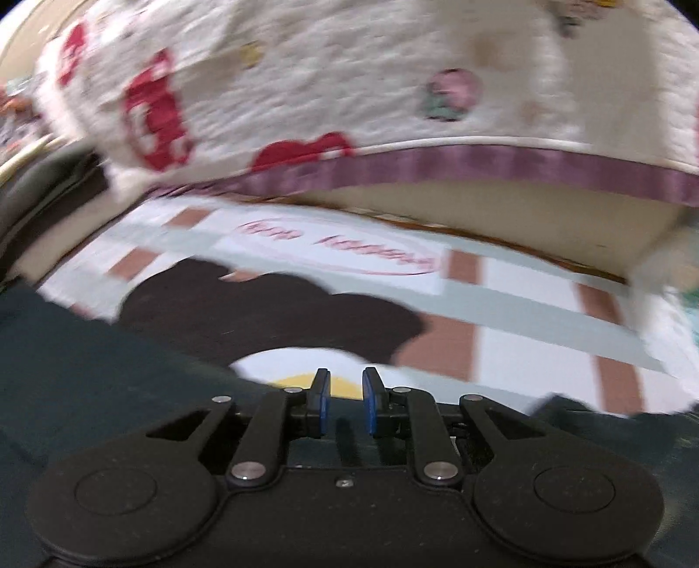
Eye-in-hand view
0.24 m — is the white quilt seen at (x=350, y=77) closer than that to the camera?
no
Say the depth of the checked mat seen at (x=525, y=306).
0.318 m
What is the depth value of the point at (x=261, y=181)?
0.482 m
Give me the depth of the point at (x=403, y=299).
0.326 m
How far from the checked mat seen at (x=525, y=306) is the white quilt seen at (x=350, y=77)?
0.345 m
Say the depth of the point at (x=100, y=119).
0.505 m
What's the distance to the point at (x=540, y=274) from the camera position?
0.361 m
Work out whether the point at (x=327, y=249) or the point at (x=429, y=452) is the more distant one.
the point at (x=327, y=249)
